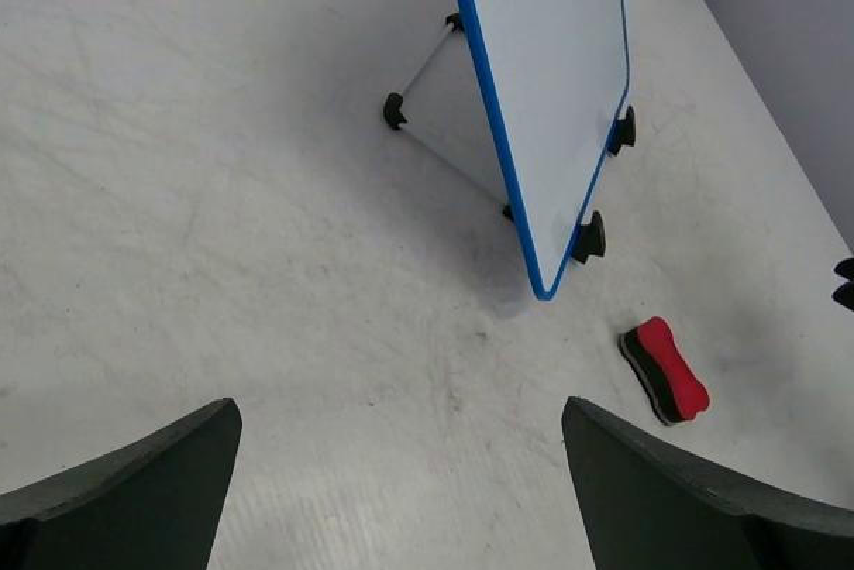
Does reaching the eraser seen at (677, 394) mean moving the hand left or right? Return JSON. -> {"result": "right"}
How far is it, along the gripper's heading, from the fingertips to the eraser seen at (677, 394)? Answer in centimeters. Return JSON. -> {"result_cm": 12.7}
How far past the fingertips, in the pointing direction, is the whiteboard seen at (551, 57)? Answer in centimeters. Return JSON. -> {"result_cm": 24.3}
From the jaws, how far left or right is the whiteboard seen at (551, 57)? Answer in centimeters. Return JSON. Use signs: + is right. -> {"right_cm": 8.3}
